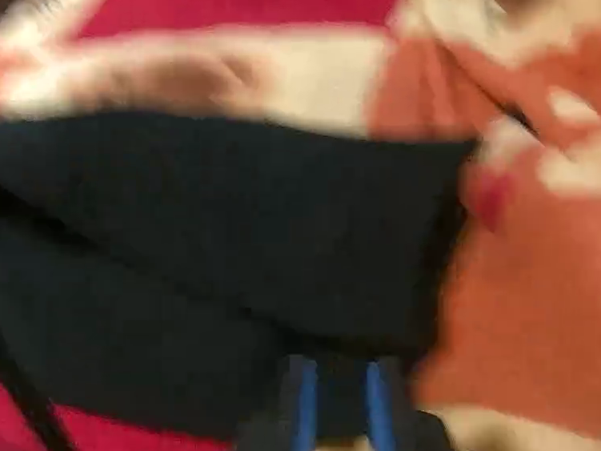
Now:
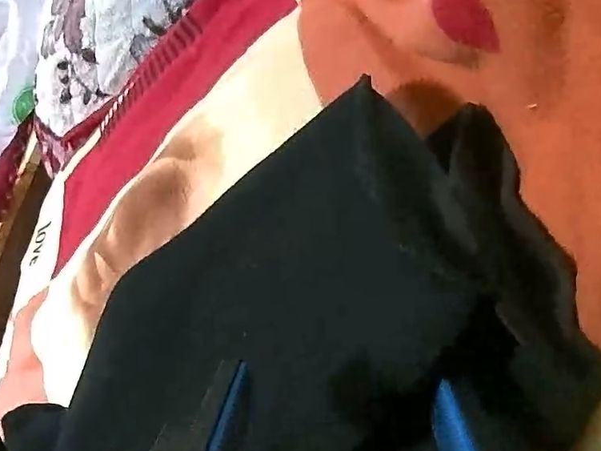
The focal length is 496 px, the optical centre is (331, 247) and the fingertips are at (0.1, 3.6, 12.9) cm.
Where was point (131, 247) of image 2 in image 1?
[149, 94]
